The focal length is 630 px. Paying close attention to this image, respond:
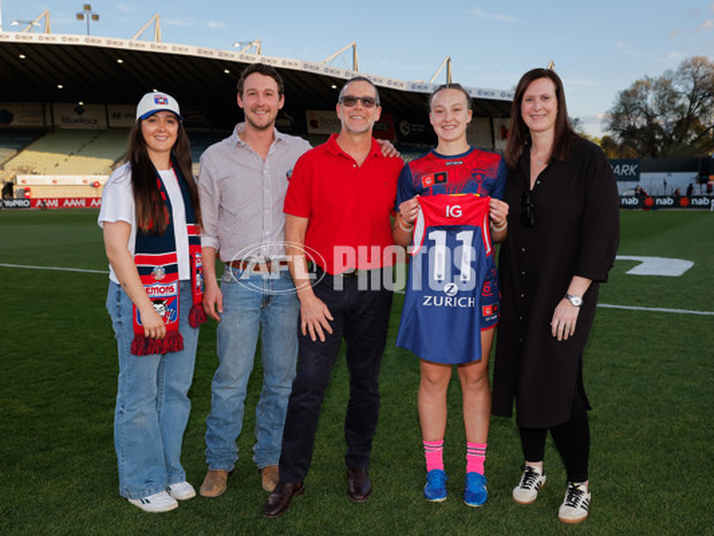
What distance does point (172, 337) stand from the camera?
120 inches

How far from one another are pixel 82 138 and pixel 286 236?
173 feet

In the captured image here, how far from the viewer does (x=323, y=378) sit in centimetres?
319

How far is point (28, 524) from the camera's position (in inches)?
117

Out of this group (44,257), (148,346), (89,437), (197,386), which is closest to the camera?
(148,346)

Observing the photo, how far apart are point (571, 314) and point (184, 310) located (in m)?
1.89

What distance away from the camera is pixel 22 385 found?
502cm

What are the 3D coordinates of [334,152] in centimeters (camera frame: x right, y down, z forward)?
(-11, -56, 304)

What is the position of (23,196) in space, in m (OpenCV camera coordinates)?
(-22.24, -4.78, 41.77)

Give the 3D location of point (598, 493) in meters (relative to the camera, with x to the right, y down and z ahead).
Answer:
(1.26, 1.18, 3.28)

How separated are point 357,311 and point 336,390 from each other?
6.35ft

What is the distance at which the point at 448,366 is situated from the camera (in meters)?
3.25

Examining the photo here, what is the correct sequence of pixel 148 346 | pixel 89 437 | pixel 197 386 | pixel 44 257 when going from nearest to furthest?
pixel 148 346 → pixel 89 437 → pixel 197 386 → pixel 44 257

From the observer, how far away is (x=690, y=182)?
1734 inches

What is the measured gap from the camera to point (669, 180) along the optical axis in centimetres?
4479

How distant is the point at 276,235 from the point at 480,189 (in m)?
1.09

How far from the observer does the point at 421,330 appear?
10.1 ft

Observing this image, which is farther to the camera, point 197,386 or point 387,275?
point 197,386

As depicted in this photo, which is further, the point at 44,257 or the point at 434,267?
the point at 44,257

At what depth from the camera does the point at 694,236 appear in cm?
1742

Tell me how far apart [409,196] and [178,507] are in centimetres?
195

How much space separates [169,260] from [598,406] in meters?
3.21
